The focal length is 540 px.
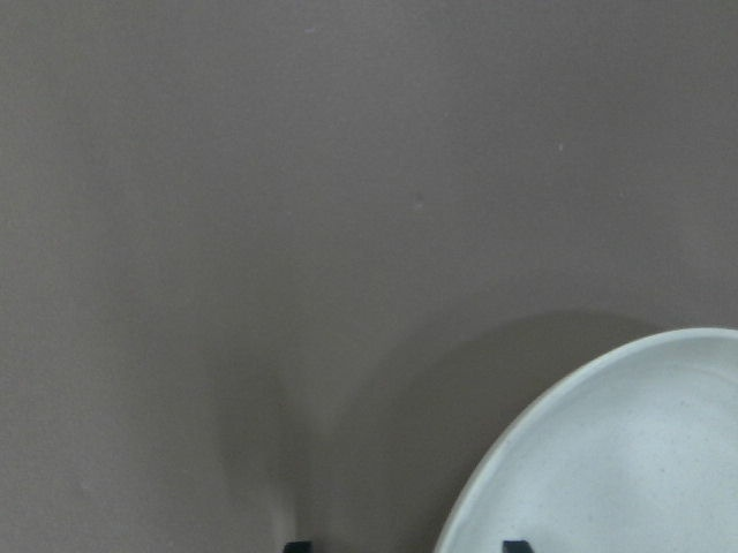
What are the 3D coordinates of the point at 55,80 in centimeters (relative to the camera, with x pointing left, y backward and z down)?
(8.4, -14.3, -5.4)

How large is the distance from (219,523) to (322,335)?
0.060 m

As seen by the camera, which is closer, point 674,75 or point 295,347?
point 295,347

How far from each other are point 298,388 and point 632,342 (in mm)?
113

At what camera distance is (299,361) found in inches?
6.32

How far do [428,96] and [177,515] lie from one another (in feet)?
0.484

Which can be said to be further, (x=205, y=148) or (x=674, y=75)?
(x=674, y=75)

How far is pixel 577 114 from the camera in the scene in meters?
0.195

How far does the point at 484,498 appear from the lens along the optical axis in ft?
0.545

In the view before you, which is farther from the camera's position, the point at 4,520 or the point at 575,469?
the point at 575,469

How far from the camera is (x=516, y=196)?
0.608ft

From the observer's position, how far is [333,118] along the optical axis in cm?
16.6

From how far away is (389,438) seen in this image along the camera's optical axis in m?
0.168

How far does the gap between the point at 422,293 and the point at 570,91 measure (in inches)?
3.69

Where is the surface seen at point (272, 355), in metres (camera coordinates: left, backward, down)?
(0.029, -0.158, 0.022)

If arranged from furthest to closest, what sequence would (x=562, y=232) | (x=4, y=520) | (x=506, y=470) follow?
(x=562, y=232)
(x=506, y=470)
(x=4, y=520)

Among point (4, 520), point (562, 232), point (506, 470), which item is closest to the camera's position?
point (4, 520)

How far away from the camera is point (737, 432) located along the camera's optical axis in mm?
191

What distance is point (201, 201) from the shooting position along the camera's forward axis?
0.153 m

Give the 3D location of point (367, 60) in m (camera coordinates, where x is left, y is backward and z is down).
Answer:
(0.001, -0.170, -0.070)

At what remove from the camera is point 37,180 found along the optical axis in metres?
0.141

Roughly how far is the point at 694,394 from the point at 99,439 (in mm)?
190

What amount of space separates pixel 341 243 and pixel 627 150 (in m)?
0.118
